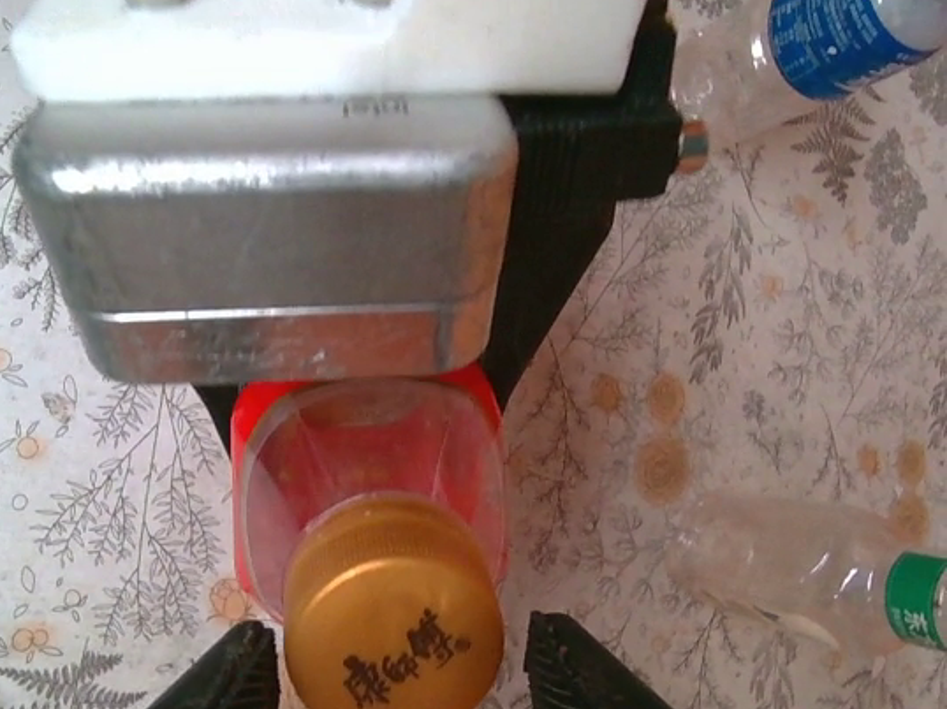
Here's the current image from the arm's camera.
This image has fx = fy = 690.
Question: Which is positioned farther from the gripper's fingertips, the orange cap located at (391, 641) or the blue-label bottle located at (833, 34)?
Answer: the blue-label bottle

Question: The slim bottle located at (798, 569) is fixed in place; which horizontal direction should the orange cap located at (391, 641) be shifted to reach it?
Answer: right

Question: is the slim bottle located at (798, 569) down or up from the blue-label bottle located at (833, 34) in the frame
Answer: down

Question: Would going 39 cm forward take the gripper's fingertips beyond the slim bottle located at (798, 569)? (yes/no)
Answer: yes

